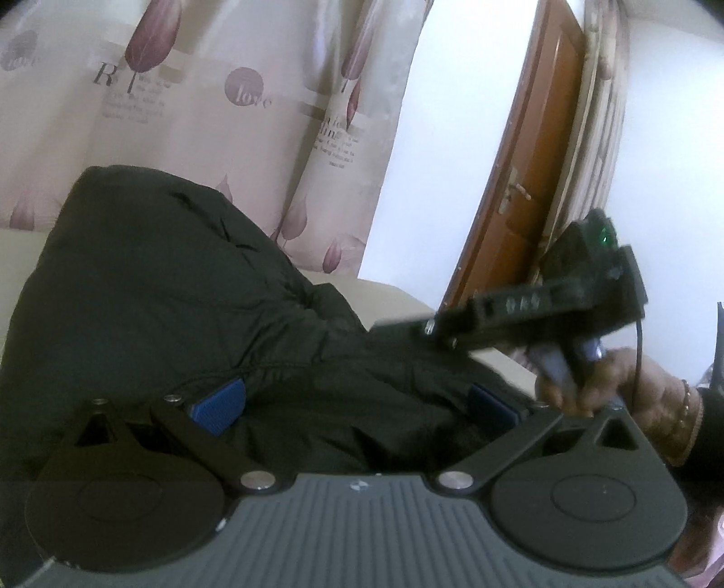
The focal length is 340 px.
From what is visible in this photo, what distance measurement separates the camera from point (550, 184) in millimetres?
1334

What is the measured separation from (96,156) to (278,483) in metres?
0.636

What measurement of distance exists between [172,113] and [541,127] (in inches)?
55.61

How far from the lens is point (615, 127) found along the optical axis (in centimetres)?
125.8

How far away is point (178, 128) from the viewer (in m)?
0.495

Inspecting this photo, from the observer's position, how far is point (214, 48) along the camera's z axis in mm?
440

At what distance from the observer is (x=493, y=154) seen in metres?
1.071

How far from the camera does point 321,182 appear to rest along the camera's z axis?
0.696 m

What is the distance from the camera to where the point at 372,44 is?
23.26 inches

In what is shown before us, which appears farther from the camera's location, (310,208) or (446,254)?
(446,254)

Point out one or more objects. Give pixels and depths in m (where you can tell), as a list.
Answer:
- wooden door (511, 180): 1.148 m
- patterned curtain (204, 90): 0.484 m
- dark garment (180, 294)

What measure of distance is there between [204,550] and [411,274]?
3.404 feet

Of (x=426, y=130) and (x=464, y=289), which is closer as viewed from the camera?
(x=426, y=130)

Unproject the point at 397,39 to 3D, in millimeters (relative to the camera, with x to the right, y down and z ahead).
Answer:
(112, -668, 629)

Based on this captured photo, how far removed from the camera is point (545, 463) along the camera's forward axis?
60mm

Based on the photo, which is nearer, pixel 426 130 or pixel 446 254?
pixel 426 130

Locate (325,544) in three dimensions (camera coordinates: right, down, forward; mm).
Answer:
(-4, 38, 45)

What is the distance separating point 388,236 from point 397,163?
207 millimetres
